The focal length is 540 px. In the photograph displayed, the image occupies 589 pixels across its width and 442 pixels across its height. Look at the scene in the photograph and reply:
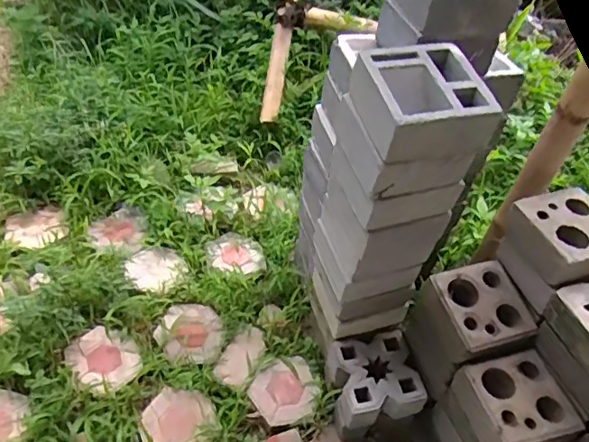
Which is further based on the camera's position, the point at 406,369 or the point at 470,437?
the point at 406,369

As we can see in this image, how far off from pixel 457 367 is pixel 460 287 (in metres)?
0.184

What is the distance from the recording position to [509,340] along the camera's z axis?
48.42 inches

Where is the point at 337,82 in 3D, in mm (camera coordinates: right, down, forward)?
(106, -338, 1320)

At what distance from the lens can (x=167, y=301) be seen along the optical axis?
1.611 metres

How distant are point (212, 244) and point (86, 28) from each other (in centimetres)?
107.2

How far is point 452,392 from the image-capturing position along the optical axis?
4.148ft

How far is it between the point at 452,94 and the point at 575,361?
629 mm

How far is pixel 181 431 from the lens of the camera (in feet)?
4.568

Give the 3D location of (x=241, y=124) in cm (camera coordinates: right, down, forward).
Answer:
(-20.2, -36.7, 204.9)

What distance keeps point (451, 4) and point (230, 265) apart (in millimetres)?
988

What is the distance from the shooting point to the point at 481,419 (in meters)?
1.169

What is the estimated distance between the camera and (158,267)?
66.82 inches

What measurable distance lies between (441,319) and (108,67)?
60.60 inches

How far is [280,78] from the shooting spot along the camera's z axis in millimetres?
2001

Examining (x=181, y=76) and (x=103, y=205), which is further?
(x=181, y=76)

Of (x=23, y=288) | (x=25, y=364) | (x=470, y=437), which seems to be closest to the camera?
(x=470, y=437)

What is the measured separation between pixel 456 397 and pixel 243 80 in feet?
4.596

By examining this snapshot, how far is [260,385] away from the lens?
1.520 meters

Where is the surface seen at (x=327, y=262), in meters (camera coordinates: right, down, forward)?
(0.082, 0.101, 1.326)

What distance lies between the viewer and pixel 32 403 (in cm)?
134.8

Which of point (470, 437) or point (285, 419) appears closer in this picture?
point (470, 437)

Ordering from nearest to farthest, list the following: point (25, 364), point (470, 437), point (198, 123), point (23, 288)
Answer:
1. point (470, 437)
2. point (25, 364)
3. point (23, 288)
4. point (198, 123)
